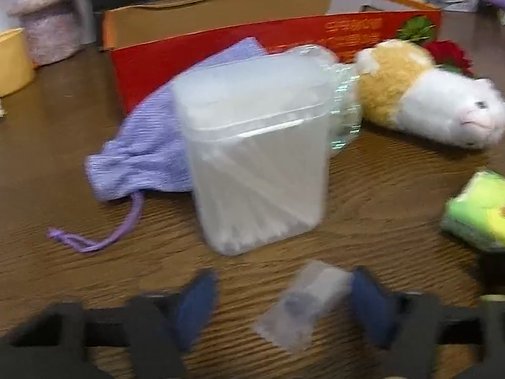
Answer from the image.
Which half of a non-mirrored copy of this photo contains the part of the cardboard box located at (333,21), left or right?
right
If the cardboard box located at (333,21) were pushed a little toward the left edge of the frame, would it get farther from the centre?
no
